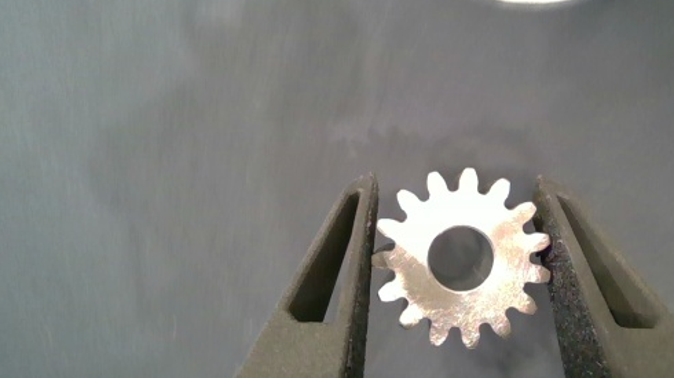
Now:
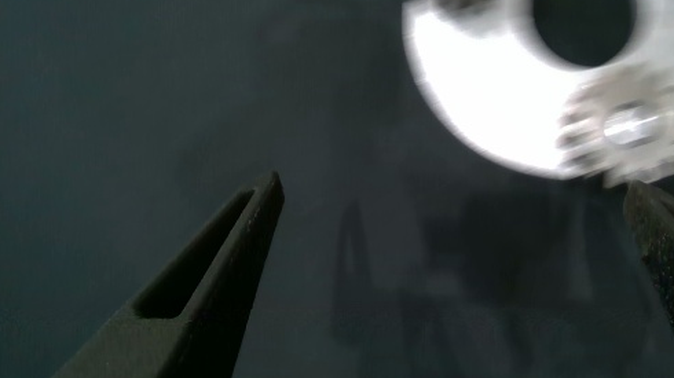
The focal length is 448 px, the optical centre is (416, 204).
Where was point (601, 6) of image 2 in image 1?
out of view
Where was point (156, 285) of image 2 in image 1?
on the gripper
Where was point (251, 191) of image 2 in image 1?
on the gripper
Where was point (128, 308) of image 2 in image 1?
on the gripper
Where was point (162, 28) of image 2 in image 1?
out of view
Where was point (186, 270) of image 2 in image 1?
on the gripper
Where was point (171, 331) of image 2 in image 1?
on the gripper
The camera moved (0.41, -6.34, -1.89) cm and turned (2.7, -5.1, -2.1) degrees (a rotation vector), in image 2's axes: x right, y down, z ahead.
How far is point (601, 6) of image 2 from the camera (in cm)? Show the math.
In image 1: out of view, so can't triangulate
Estimated depth ≈ 18.6 cm
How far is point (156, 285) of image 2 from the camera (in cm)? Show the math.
In image 1: it moves with the camera, so can't triangulate
Estimated depth ≈ 8.2 cm
